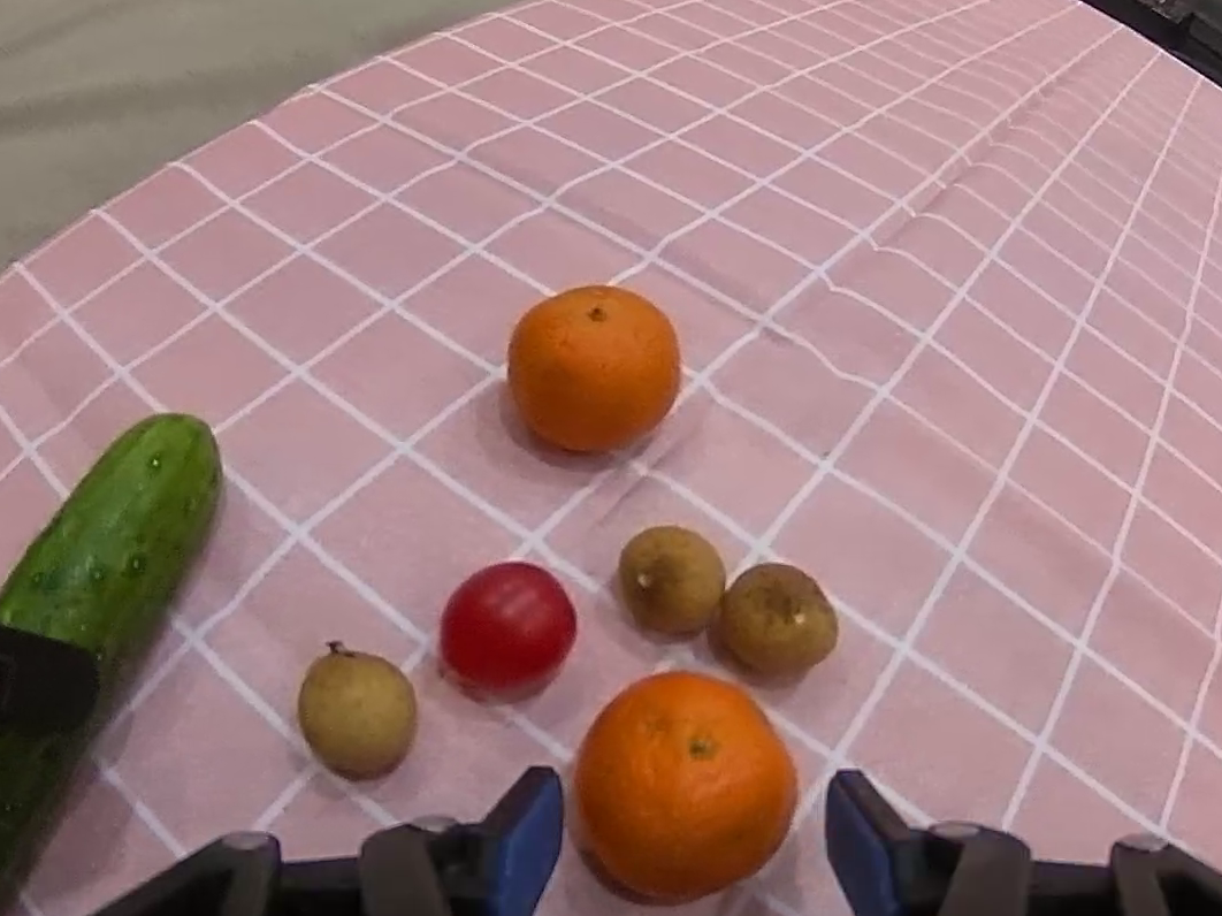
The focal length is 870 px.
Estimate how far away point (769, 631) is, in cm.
19.6
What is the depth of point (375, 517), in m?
0.211
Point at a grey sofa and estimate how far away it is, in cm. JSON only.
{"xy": [134, 17], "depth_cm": 33.6}
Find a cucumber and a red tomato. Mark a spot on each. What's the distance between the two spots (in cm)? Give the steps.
Cucumber: at (122, 524), depth: about 16.3 cm
Red tomato: at (510, 627), depth: about 18.3 cm
Offset across the image: about 9.2 cm
Depth offset = 18.3 - 16.3 = 2.0 cm
Straight-line distance = sqrt(offset across the image^2 + depth offset^2) = sqrt(9.2^2 + 2.0^2) = 9.4 cm
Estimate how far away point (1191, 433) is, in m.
0.304
